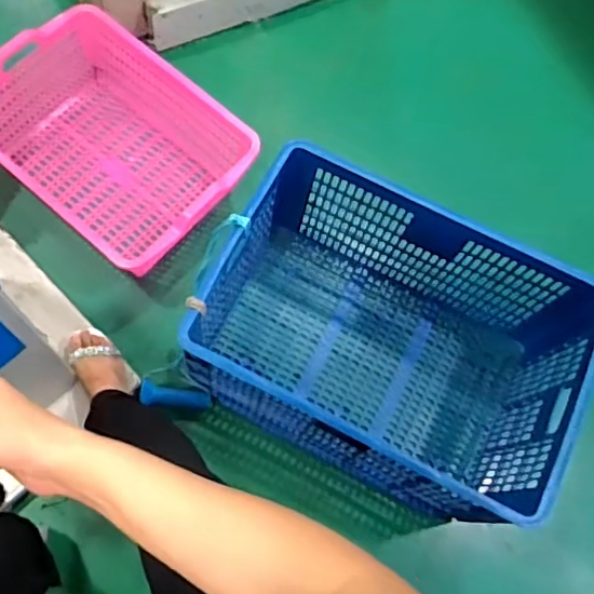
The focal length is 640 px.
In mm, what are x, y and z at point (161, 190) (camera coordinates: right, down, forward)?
(-273, -212, 1272)

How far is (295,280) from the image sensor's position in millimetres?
1256

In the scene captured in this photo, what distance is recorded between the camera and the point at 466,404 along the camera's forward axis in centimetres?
119.6

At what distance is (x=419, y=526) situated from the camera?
3.799ft

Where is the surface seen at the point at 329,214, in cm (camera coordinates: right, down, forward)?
(6.0, -15.4, 122.9)

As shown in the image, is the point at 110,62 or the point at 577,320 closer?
the point at 577,320

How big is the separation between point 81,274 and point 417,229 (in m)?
0.64

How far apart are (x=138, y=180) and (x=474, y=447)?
0.82 metres

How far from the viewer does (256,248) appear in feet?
3.83

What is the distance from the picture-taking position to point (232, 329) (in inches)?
47.44

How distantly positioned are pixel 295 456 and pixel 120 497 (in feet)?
2.62

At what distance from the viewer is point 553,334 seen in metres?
1.08

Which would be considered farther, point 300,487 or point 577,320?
point 300,487

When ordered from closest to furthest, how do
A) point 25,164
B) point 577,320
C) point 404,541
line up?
point 577,320 < point 404,541 < point 25,164

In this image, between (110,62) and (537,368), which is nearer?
(537,368)

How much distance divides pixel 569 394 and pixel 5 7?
1.39 m

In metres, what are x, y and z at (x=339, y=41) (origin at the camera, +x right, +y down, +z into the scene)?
(0.101, -0.628, 1.624)

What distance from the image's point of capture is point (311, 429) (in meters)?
1.11

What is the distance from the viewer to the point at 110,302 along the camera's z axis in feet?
3.96

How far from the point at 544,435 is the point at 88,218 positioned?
90.9 centimetres

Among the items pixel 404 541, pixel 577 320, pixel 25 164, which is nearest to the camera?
pixel 577 320

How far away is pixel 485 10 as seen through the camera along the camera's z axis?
5.879 ft

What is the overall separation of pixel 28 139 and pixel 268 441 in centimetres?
77.8
